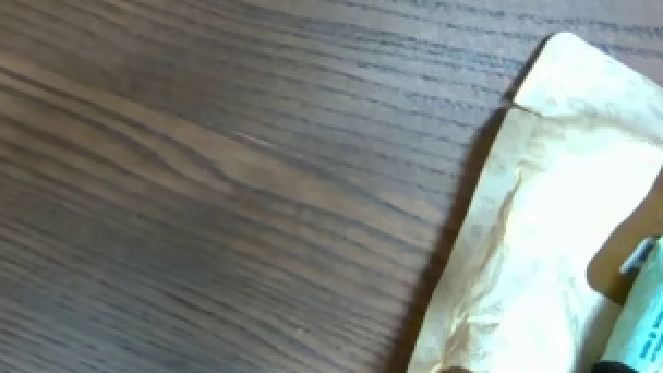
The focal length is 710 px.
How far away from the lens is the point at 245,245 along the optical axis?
22.8cm

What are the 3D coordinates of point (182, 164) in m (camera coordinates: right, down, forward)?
(-0.048, -0.007, 0.222)

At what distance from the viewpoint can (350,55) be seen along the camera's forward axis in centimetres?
22.0

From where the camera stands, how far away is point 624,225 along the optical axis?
218 millimetres

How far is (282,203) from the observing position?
22.7cm

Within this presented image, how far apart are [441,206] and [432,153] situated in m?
0.017

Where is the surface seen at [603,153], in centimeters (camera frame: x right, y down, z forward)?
(7.5, -1.0, 21.5)

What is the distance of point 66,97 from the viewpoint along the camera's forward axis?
21.5 cm

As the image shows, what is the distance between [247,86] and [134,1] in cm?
4.4

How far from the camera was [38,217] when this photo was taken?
0.725 feet

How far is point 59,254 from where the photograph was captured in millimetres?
224

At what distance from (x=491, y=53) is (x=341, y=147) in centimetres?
5.3

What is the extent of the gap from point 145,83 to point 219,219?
0.161 ft

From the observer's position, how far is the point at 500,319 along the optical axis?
0.691 feet

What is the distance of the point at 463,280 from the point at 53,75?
140 millimetres

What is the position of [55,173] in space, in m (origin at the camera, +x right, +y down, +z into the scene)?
(-0.089, -0.004, 0.219)

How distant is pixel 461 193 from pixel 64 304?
0.438ft

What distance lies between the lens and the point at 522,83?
226 mm
